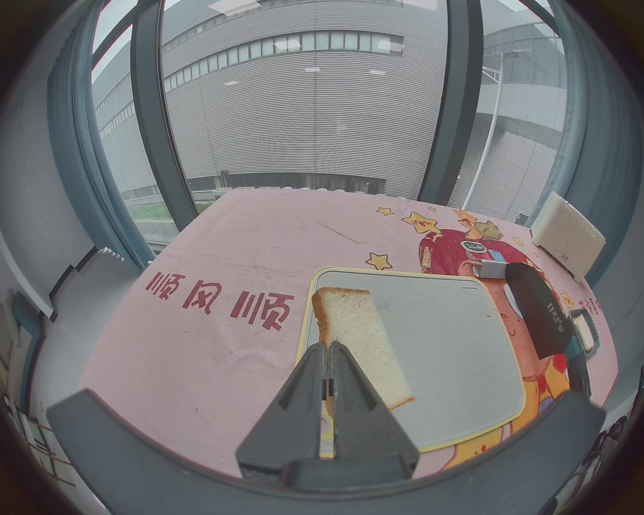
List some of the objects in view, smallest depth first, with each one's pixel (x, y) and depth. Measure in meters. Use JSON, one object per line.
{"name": "bread slice", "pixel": [350, 318], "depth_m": 0.096}
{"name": "pink tablecloth", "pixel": [205, 338], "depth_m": 0.158}

